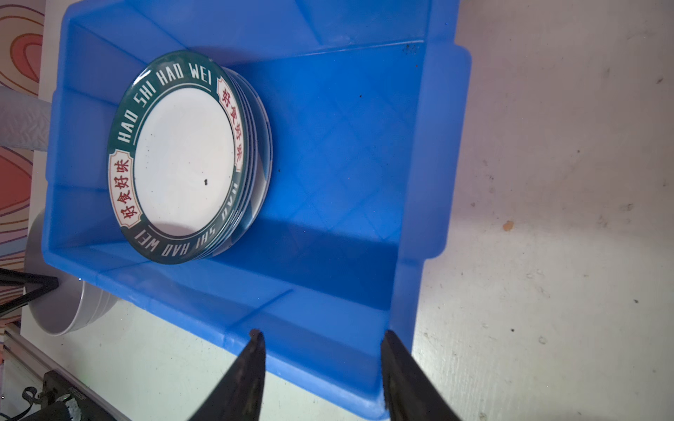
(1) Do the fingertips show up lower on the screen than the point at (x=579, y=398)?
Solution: no
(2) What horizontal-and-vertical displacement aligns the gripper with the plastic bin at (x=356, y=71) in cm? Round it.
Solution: right: 3 cm / up: 10 cm
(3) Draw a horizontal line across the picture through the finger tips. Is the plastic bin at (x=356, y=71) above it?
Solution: yes
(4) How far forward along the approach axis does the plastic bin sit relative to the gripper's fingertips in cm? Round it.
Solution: 18 cm
